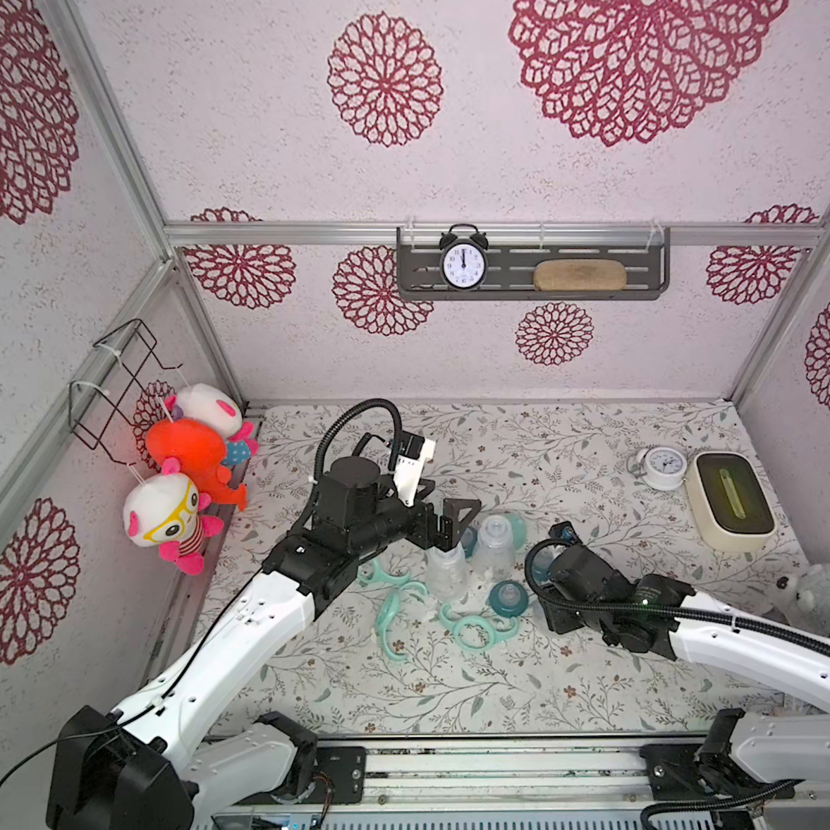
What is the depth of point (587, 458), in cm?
113.9
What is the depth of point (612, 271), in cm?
92.9
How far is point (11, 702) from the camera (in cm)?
65.6
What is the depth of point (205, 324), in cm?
108.0
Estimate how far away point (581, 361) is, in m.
1.20
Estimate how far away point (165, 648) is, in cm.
89.7
